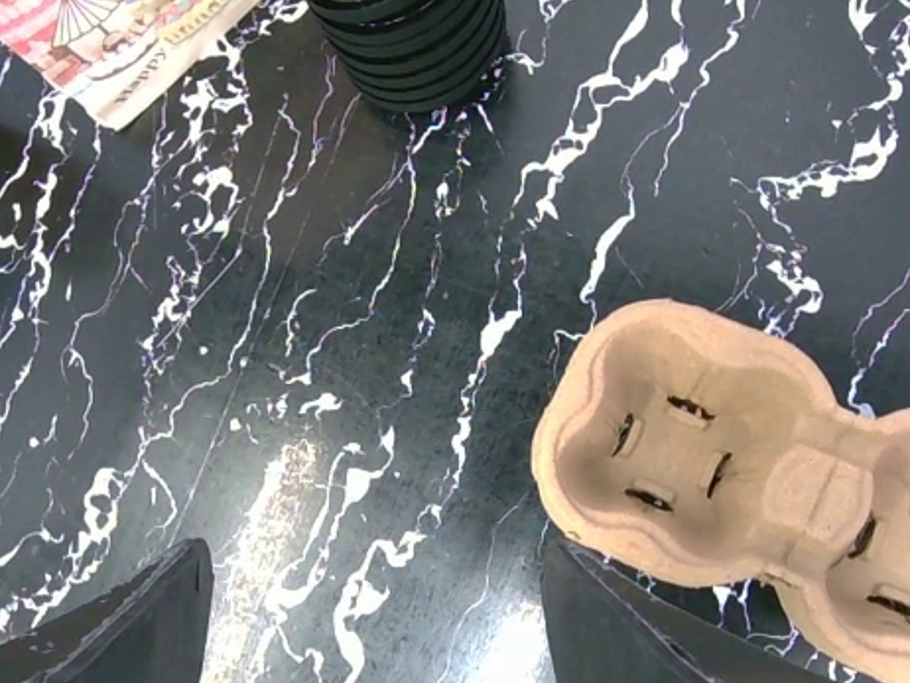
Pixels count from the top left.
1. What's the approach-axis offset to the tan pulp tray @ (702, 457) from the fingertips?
138 mm
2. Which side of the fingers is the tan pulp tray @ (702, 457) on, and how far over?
Right by 144 mm
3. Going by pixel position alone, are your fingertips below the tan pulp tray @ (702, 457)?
Yes
